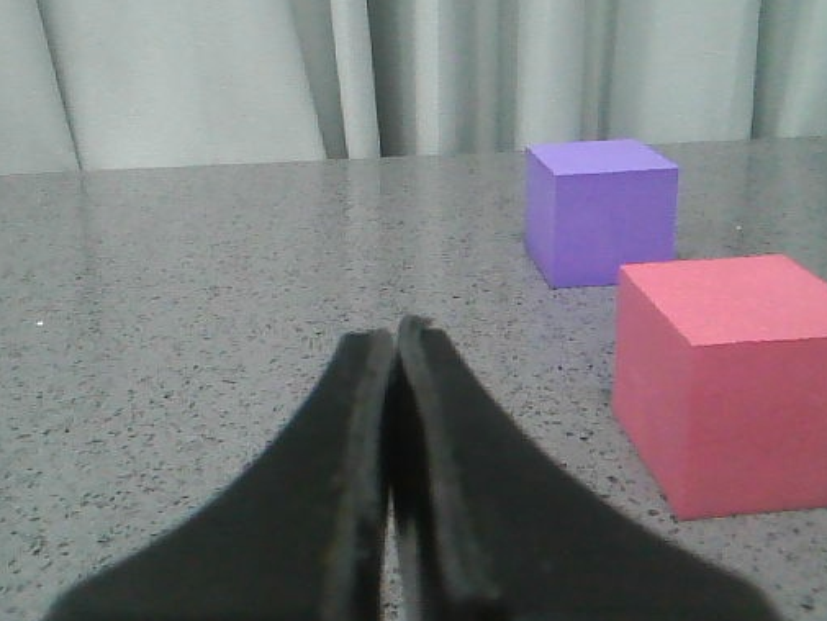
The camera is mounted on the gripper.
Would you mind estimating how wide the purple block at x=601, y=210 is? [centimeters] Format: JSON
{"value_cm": 8.2}
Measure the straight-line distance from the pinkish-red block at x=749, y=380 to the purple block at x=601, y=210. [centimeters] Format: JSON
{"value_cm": 16.7}
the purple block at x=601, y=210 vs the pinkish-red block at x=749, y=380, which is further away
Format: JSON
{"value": "purple block"}
